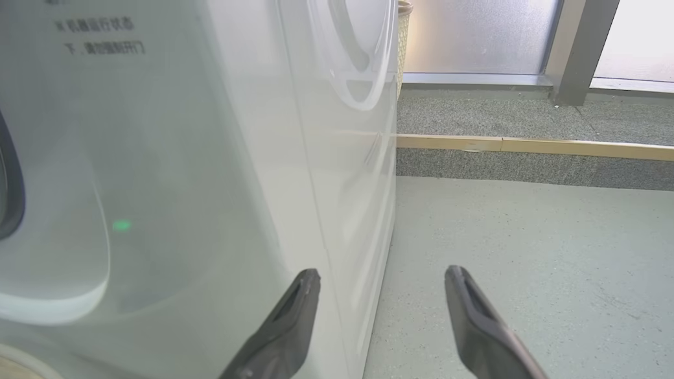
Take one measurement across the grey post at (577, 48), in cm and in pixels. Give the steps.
Physical size ≈ 12.9 cm
Edges: (553, 42), (600, 55)
Size in the image = √((600 - 553)² + (55 - 42)²) = 49 px
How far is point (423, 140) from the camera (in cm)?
77.3
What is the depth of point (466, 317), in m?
0.081
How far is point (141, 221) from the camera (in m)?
0.144
